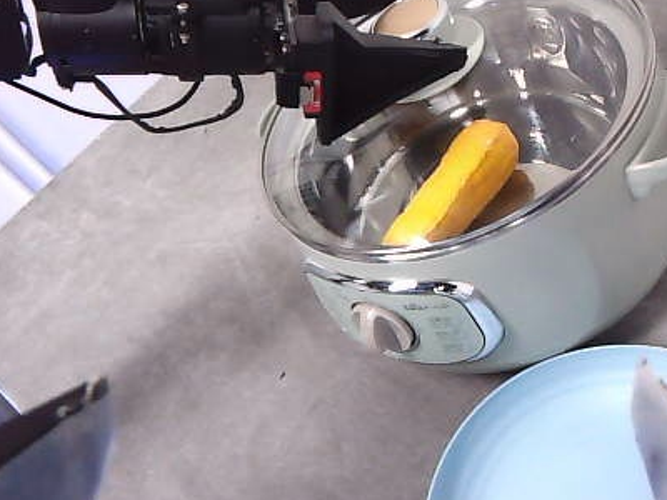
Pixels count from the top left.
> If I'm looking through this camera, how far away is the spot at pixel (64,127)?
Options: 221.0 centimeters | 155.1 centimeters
155.1 centimeters
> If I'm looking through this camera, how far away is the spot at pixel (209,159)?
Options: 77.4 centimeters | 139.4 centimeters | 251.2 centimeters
77.4 centimeters
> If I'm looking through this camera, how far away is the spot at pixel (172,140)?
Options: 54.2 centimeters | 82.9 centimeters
82.9 centimeters
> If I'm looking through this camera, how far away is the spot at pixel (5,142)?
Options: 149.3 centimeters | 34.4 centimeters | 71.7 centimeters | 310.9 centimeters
149.3 centimeters
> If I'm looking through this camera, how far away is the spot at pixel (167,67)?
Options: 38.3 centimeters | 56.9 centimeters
38.3 centimeters
